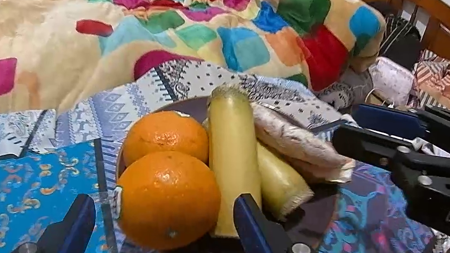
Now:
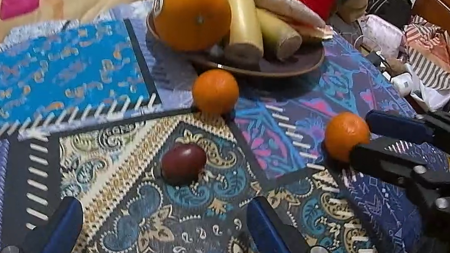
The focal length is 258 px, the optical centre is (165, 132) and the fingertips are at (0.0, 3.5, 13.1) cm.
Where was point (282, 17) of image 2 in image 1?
[291, 160]
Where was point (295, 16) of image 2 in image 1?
[309, 160]
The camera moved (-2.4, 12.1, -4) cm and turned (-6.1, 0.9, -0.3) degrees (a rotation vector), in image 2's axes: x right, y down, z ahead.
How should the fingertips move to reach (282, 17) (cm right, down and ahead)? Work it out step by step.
Match in image 1: (291, 160)
Lens distortion: too large to triangulate
Depth ≈ 22.8 cm
Right of the camera ≈ 12.2 cm
Down from the camera ≈ -12.0 cm
From the fingertips = (right, down, depth) - fingertips = (12.2, -12.0, 22.8) - (0.0, 3.5, 13.1) = (12.2, -15.5, 9.7) cm
Between the fingers? no
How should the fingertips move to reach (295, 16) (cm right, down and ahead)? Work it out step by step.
Match in image 1: (309, 160)
Lens distortion: too large to triangulate
Depth ≈ 22.0 cm
Right of the camera ≈ 13.3 cm
Down from the camera ≈ -11.9 cm
From the fingertips = (right, down, depth) - fingertips = (13.3, -11.9, 22.0) - (0.0, 3.5, 13.1) = (13.3, -15.4, 8.9) cm
Between the fingers? no
